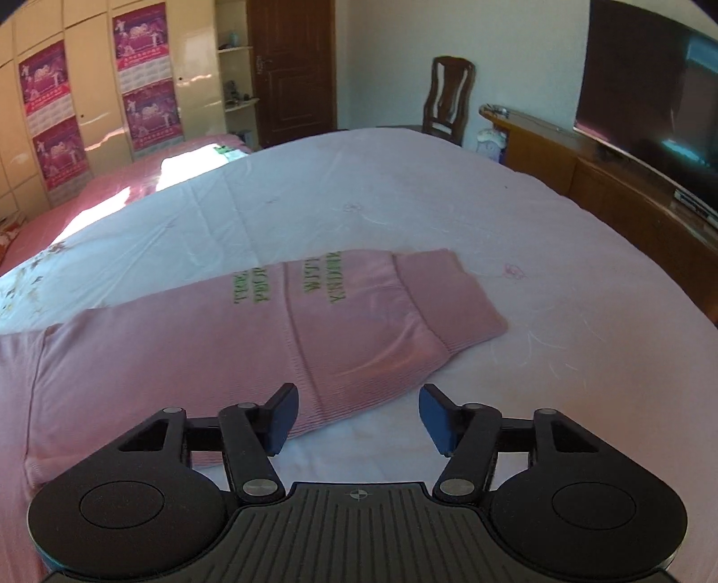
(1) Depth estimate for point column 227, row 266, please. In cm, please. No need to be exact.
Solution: 28
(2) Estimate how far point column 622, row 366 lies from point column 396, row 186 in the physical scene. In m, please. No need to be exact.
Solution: 0.31
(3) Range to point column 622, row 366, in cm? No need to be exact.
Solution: 20
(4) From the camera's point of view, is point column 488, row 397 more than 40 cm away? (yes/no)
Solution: No.
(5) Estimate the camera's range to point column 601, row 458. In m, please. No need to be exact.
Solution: 0.06
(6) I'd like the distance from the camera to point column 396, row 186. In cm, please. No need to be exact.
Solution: 38
